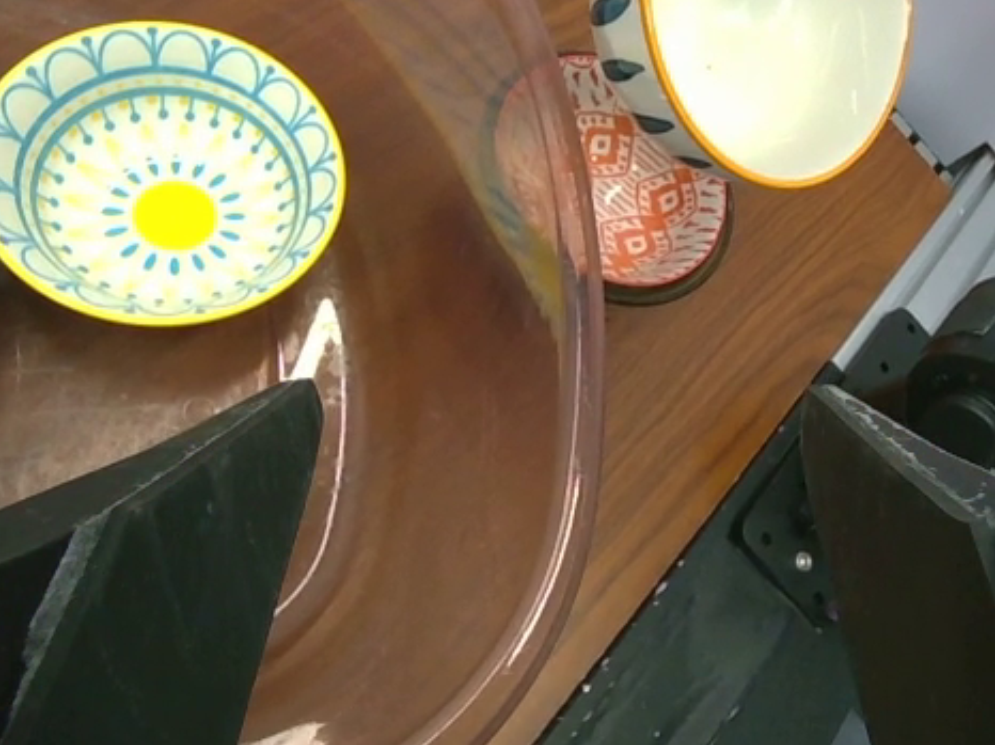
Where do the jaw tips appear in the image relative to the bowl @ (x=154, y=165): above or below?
below

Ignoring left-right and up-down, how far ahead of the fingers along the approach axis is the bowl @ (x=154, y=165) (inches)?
7 inches

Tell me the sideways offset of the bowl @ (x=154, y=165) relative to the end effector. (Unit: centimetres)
left by 18 centimetres

